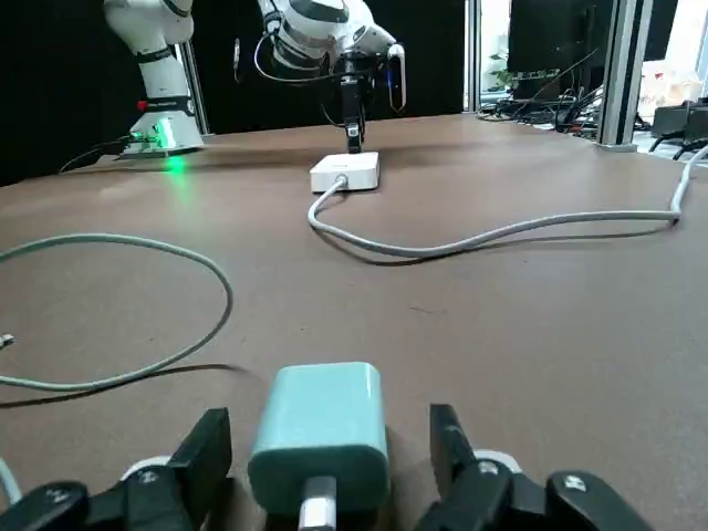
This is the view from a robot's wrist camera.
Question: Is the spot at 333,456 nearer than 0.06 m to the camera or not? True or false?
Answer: false

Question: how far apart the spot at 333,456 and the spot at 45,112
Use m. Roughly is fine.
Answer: around 1.22 m

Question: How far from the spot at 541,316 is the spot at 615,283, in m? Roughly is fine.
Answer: around 0.07 m

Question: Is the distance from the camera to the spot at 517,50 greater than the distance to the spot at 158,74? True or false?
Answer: true

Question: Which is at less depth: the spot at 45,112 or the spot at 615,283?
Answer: the spot at 615,283

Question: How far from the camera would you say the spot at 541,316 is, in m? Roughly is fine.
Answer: around 0.23 m

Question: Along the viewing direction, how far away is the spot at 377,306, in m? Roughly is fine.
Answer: around 0.26 m

